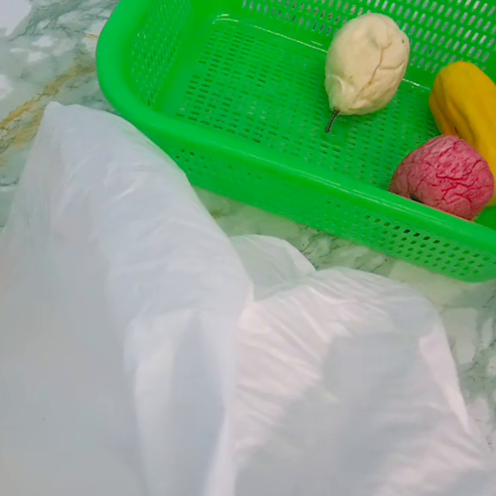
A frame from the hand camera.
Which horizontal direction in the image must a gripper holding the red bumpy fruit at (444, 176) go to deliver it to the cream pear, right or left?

Left

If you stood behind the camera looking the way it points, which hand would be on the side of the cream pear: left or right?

Right

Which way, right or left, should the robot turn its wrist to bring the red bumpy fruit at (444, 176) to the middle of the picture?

Right

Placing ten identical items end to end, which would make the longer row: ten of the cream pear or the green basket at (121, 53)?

The green basket

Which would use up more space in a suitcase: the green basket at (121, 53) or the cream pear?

The green basket

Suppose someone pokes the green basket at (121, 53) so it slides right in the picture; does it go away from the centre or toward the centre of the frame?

Toward the centre

